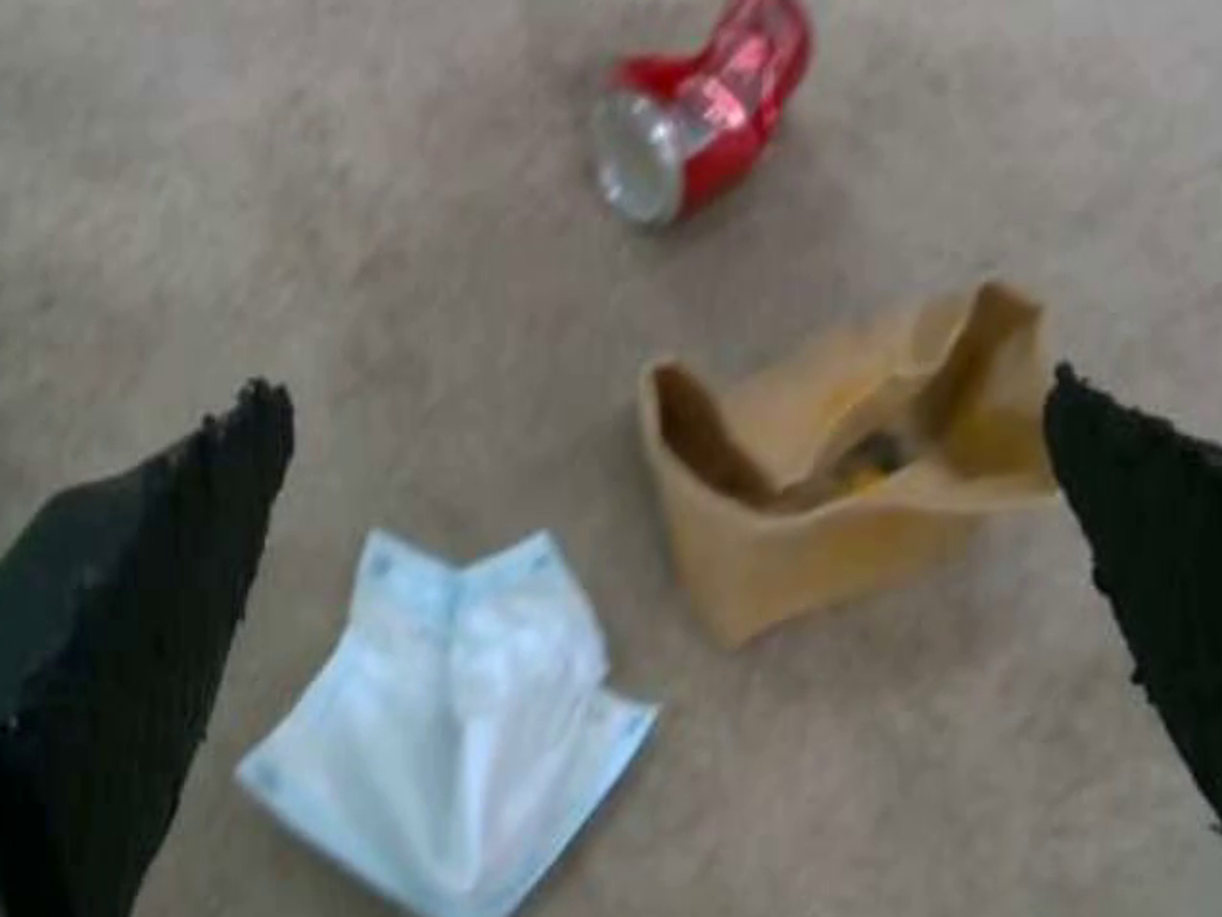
The z-distance from the camera to the crushed red can at x=695, y=102 is 18.0in.
Measured across, the pale blue mask at x=455, y=726 comes to 4.0in.
Measured point to point, the pale blue mask at x=455, y=726 and the crushed red can at x=695, y=102 are 10.4in apart.
Of the brown paper bag at x=827, y=467 and the pale blue mask at x=455, y=726, the camera is closer to the pale blue mask.
Measured end to end, the crushed red can at x=695, y=102 is approximately 5.3in.
